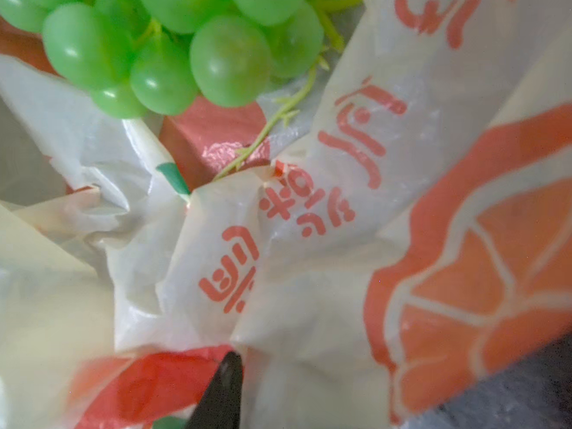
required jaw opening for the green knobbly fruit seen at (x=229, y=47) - 0.7 inches
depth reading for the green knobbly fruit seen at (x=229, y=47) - 2.5 inches
